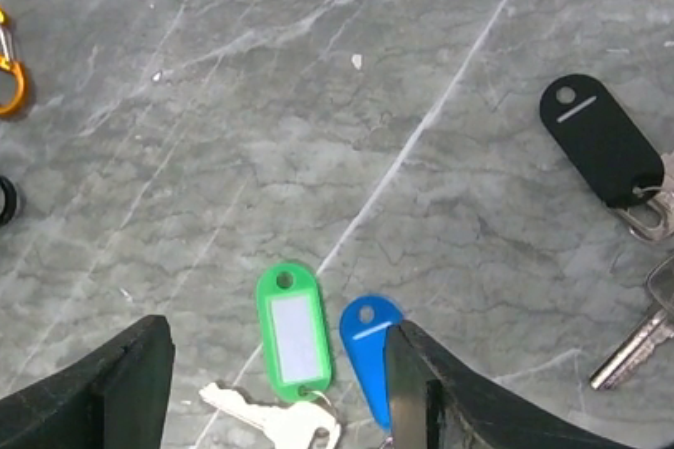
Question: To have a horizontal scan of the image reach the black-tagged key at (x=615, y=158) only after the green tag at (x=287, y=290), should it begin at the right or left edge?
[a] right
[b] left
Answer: [b]

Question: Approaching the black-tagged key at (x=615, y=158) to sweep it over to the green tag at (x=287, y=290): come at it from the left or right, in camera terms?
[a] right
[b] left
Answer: [a]

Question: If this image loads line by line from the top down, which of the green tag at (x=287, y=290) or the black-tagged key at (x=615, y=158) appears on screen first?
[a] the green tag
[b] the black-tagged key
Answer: [b]

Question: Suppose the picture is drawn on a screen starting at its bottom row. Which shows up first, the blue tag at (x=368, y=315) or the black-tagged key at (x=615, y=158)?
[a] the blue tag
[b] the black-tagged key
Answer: [a]

